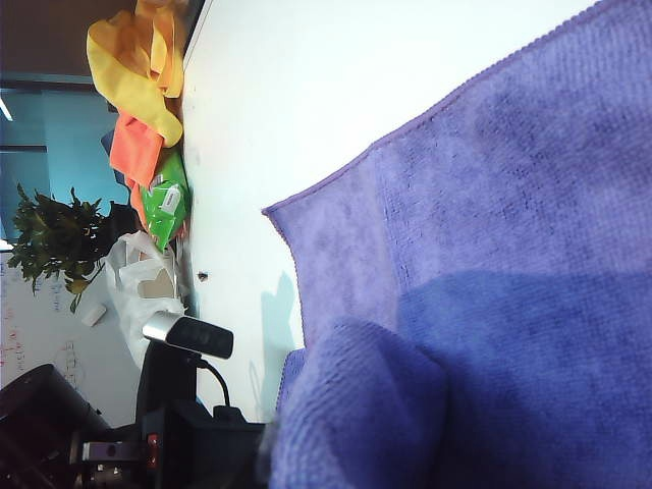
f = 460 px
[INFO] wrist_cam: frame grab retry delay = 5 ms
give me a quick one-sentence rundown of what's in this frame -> A sideways view of a white tabletop with a large purple-blue cloth on it, more colourful cloths, a green packet and a white plastic bag along the far side, a leafy plant behind, and black robot hardware with a small camera.
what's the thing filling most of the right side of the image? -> It's a purple-blue fuzzy cloth.
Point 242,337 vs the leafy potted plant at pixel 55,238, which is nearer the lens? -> point 242,337
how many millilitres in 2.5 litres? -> 2500 millilitres
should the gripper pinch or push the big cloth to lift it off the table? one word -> Pinch
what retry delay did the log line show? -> The retry delay was 5 ms.
